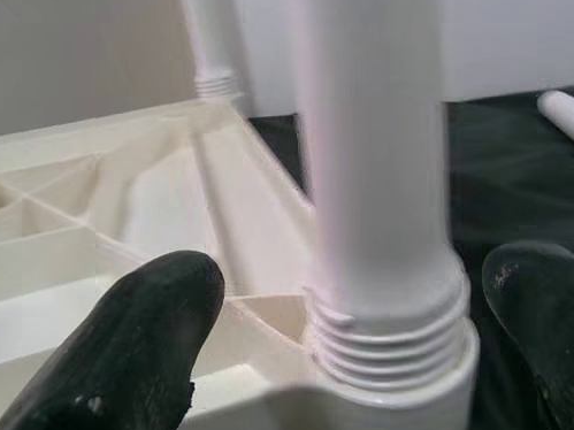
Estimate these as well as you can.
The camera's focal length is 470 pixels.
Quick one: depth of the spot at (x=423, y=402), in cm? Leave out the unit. 12.2
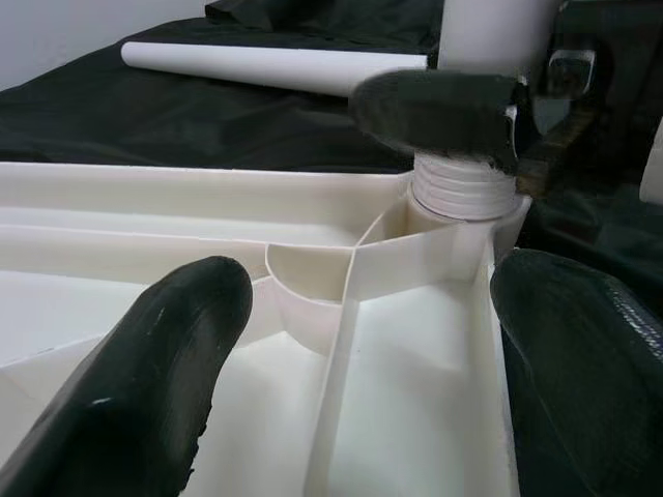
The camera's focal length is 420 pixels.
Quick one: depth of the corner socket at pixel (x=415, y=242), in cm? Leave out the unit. 17.4
